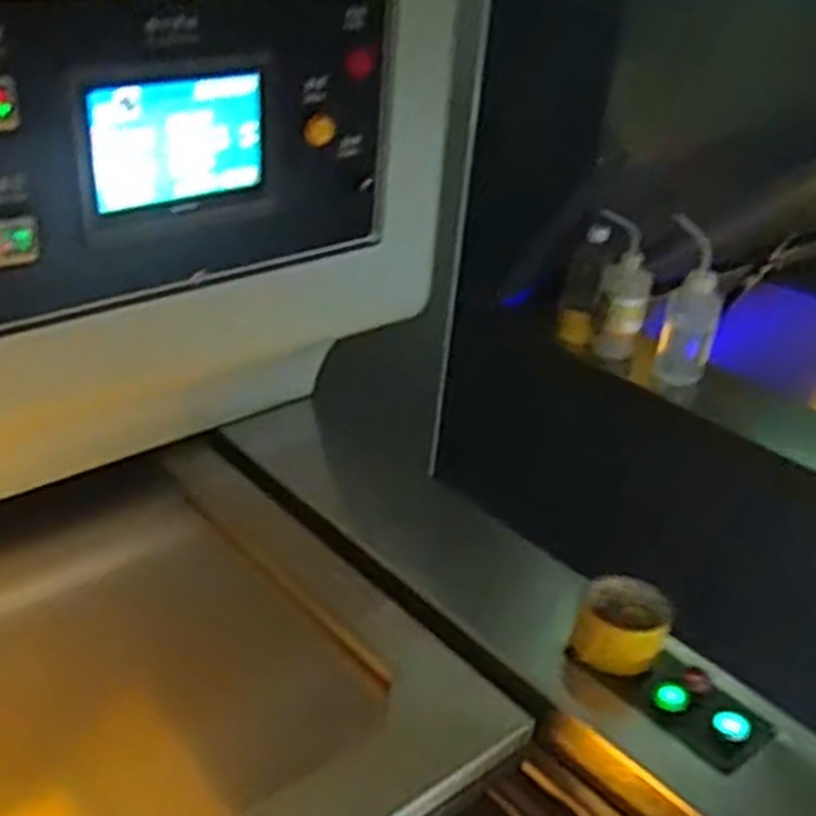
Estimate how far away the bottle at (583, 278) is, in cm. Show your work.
Opposite edges: (598, 219), (567, 349)
Real size: about 21.2 cm
Size in the image = sqrt((598 - 567)^2 + (349 - 219)^2) = 134 px
Focal length: about 900 px
Distance from the camera = focal length * real size / size in the image = 900 * 21.2 / 134 = 142.4 cm
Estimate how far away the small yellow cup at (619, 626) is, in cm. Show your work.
Opposite edges: (639, 579), (606, 675)
Real size: about 10.0 cm
Size in the image = sqrt((639 - 606)^2 + (675 - 579)^2) = 102 px
Distance from the camera = focal length * real size / size in the image = 900 * 10.0 / 102 = 88.2 cm
